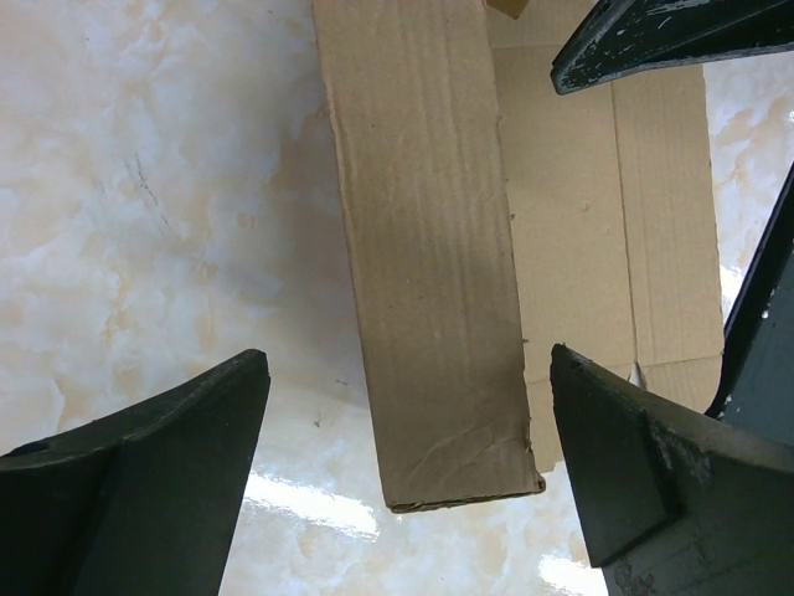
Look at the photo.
### How far is it, along the gripper's heading, from the fingertips to the cardboard at (406,62) (centimetres)?
6.0 centimetres.

